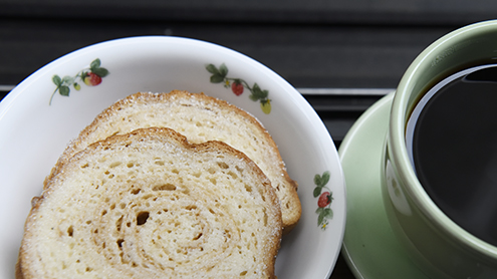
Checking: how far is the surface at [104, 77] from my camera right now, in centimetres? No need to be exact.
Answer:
approx. 31 cm
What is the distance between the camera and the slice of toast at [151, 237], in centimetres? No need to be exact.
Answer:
approx. 29 cm
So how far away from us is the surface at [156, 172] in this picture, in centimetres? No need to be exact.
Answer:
approx. 29 cm
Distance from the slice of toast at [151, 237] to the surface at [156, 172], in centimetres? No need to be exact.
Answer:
approx. 3 cm
